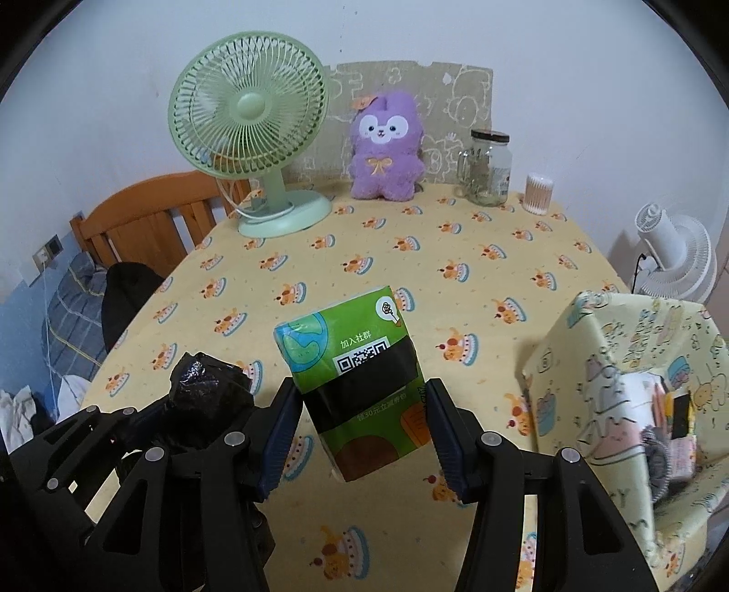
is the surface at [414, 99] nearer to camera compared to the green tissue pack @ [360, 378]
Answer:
No
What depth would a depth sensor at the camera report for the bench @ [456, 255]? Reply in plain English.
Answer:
Somewhere near 0.339 metres.
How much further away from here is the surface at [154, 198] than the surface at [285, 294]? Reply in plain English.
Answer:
0.289 metres.
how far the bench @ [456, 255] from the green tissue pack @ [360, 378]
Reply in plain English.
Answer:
0.279 metres or so.
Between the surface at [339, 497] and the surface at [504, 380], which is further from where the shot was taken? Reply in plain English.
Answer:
The surface at [504, 380], I'd say.
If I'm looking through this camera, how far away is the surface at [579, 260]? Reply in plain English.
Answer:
Looks like 0.321 metres.
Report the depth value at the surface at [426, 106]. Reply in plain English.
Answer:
Roughly 0.439 metres.
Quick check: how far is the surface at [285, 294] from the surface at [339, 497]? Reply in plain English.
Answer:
Somewhere around 0.221 metres.
